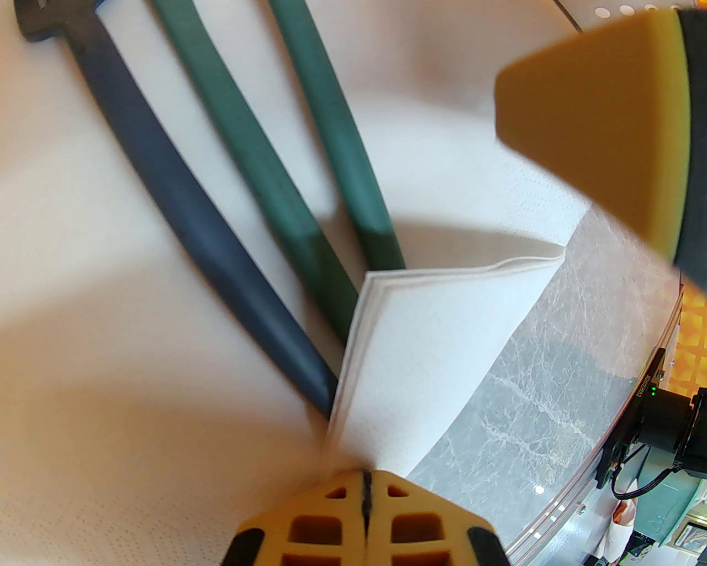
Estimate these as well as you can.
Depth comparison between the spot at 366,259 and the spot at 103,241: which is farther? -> the spot at 366,259
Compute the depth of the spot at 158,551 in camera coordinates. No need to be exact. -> 6 centimeters
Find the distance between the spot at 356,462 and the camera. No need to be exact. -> 8 centimeters
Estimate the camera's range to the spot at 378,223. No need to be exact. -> 8 centimeters
